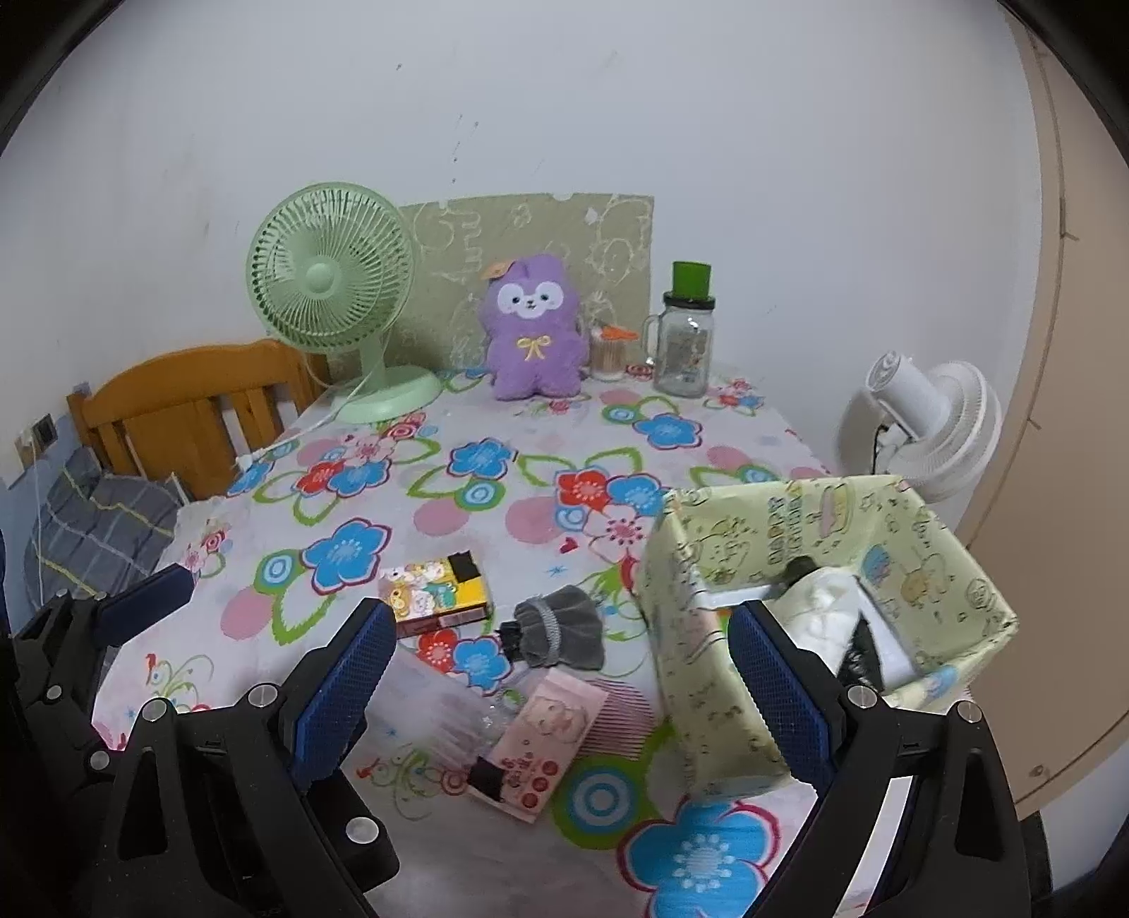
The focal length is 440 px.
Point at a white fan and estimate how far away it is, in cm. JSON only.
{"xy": [915, 448], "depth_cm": 57.9}
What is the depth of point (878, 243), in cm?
54.5
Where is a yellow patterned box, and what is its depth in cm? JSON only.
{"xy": [734, 537], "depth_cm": 25.3}
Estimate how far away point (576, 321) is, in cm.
58.1
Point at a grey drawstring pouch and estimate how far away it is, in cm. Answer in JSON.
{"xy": [554, 629], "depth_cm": 23.8}
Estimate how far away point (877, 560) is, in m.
0.261
